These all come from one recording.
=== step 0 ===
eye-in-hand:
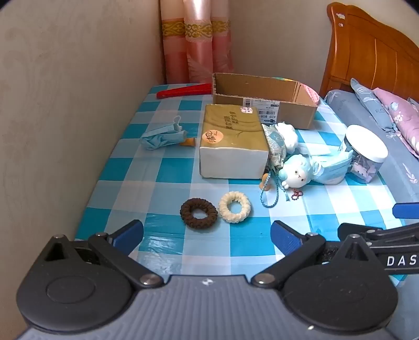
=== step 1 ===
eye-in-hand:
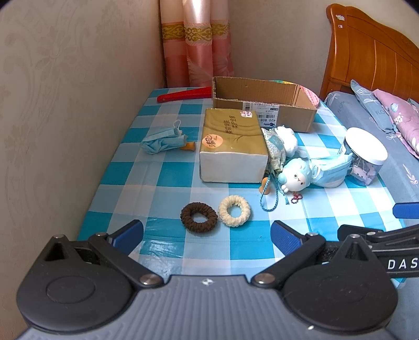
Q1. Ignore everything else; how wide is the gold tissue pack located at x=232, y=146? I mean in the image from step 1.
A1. I'd estimate 0.095 meters.

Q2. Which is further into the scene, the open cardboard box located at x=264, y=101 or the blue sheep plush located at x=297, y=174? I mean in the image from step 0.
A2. That's the open cardboard box.

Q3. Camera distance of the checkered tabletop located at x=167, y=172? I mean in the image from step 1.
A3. About 0.322 meters from the camera.

